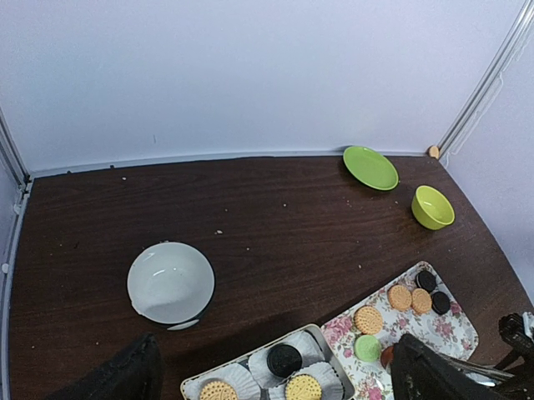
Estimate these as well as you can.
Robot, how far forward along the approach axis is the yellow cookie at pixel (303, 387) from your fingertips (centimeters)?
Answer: That'd be 12.7 centimeters.
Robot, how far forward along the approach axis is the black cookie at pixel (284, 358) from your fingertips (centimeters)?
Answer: That'd be 16.0 centimeters.
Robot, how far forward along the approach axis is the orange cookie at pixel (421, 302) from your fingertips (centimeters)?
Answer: That'd be 27.0 centimeters.
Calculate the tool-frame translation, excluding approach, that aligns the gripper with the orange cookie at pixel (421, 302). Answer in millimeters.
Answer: Move 261 millimeters to the right and 247 millimeters down.
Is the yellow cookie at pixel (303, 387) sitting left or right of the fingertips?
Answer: right
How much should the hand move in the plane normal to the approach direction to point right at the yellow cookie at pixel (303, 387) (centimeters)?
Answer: Aligning the claw with the yellow cookie at pixel (303, 387) in the gripper's frame takes 3.5 centimeters to the right and 25.3 centimeters down.
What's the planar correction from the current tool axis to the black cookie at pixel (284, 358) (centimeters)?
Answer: Aligning the claw with the black cookie at pixel (284, 358) in the gripper frame takes 1.1 centimeters to the right and 23.2 centimeters down.
